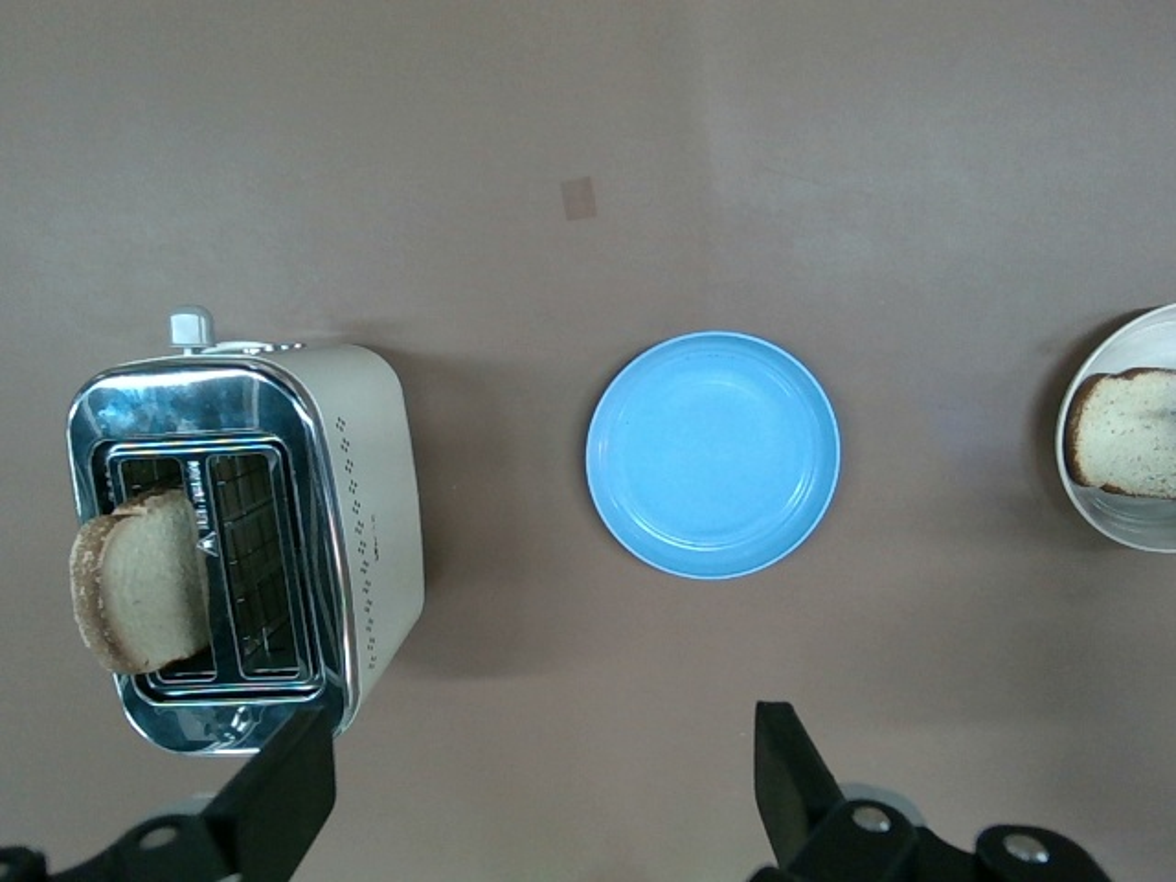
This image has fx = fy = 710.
Query: In a largest-first ranking, would it be wrong to place the blue plate seen at x=712, y=432 behind the slice seen at x=136, y=565?
a. no
b. yes
Result: b
Query: Compared with the slice seen at x=136, y=565, is the blue plate seen at x=712, y=432 the object that calls for a wider grip from the robot hand?
a. yes
b. no
Result: a
